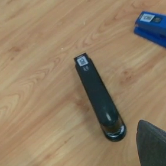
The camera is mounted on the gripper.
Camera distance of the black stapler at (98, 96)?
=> roughly 14.6 in
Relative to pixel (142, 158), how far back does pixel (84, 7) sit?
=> roughly 14.4 in
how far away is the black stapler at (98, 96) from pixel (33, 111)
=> roughly 5.5 in
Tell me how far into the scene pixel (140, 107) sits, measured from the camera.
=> roughly 16.4 in
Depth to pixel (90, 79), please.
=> roughly 15.6 in
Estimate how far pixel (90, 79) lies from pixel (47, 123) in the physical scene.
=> roughly 4.5 in
